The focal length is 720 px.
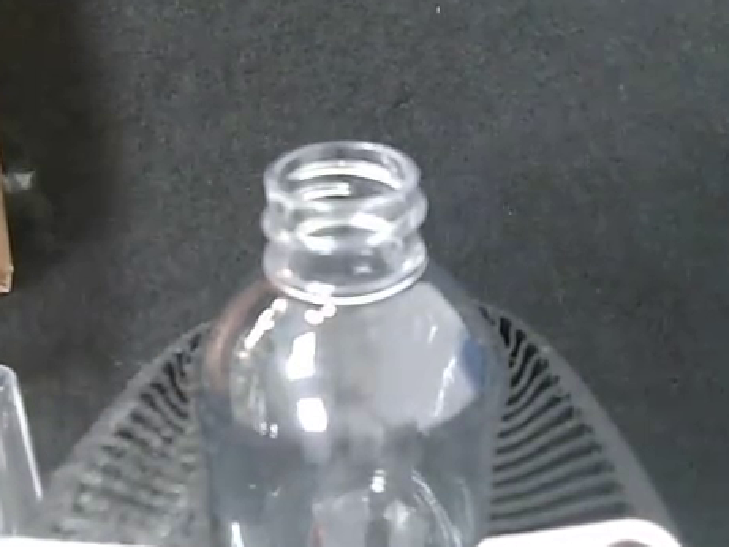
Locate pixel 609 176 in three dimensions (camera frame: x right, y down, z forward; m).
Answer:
(0.074, -0.030, 0.214)

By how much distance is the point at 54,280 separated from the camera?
0.20 metres

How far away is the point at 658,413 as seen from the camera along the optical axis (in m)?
0.20

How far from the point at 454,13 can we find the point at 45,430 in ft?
0.57

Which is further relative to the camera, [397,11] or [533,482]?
[397,11]

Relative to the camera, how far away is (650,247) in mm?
208

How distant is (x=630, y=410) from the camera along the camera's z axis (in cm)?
19.5

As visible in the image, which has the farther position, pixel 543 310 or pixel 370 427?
pixel 543 310

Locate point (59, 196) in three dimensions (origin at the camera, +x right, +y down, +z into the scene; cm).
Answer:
(-8.8, -2.2, 21.1)

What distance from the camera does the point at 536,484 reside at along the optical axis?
0.313 ft

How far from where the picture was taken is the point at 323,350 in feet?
0.39

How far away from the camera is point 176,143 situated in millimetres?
217

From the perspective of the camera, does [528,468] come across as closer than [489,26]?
Yes

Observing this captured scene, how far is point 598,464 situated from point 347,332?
4.4 centimetres

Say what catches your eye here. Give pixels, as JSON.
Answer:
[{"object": "uncapped clear bottle", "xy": [347, 414]}]

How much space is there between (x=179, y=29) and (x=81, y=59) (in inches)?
1.23

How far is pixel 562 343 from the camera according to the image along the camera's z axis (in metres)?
0.20

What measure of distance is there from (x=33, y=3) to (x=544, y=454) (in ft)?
0.71
